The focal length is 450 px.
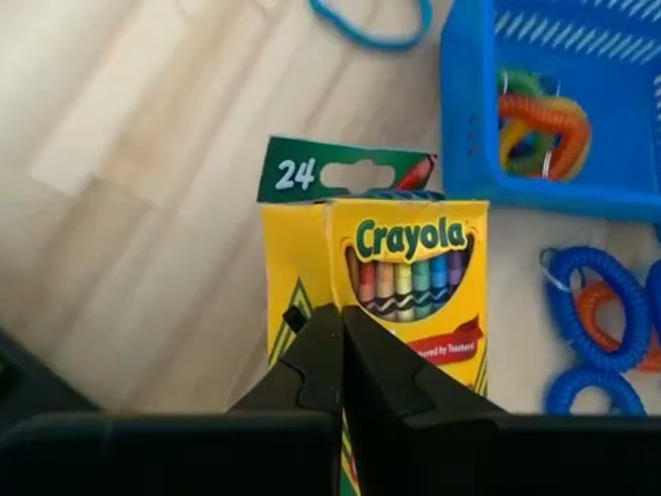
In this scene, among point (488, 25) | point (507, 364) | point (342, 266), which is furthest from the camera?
point (507, 364)

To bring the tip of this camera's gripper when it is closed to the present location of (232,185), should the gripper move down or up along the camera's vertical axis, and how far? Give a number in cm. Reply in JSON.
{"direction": "up", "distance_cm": 4.7}

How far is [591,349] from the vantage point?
0.210 meters

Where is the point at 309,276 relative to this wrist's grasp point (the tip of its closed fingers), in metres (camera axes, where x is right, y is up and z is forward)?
(-0.008, 0.013, 0.003)

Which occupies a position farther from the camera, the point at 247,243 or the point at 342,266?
the point at 247,243

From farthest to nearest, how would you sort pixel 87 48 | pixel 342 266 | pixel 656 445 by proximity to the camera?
1. pixel 87 48
2. pixel 342 266
3. pixel 656 445

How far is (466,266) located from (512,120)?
3.55 inches

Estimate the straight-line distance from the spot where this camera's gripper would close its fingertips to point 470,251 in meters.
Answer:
0.051

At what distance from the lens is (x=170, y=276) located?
0.175 meters

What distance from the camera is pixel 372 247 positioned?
4.51 inches

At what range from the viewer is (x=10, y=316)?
0.157 meters

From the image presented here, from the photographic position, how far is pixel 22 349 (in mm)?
150

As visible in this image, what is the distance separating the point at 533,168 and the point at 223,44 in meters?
0.147

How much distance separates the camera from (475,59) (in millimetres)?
168

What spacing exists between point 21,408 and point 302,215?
12.9 cm

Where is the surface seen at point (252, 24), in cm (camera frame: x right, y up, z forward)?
(-3.7, 10.4, 20.5)

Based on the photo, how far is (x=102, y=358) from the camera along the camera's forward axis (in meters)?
0.163

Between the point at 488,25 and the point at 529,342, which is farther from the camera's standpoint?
the point at 529,342

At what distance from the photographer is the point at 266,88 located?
0.201 meters

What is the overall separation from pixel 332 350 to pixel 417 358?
0.049ft

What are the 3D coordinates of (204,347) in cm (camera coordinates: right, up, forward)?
(-5.0, -4.0, 17.4)

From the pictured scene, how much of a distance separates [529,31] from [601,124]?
0.214 feet

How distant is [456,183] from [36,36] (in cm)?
18.5

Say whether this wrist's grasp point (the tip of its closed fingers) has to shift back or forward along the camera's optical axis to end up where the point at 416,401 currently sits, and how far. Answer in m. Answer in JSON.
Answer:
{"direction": "back", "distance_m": 0.047}

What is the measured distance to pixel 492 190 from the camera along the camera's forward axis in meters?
0.166

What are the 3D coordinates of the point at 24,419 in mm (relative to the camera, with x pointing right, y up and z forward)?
(-110, -62, 151)

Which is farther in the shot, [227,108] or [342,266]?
[227,108]
